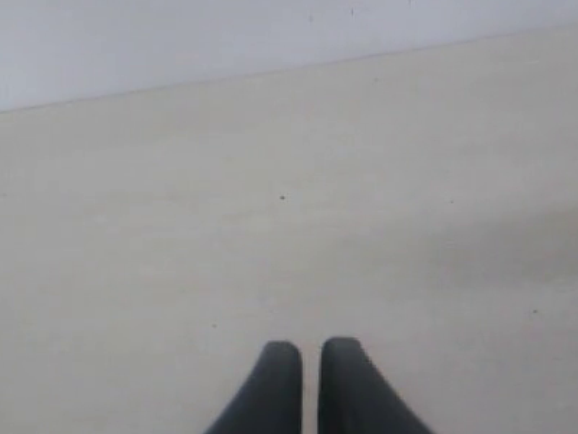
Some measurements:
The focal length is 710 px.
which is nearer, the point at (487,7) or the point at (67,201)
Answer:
the point at (67,201)
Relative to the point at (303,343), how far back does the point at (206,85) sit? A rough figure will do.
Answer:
319mm
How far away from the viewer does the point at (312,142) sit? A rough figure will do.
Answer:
558mm
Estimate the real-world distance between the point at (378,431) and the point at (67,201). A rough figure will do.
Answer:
487mm
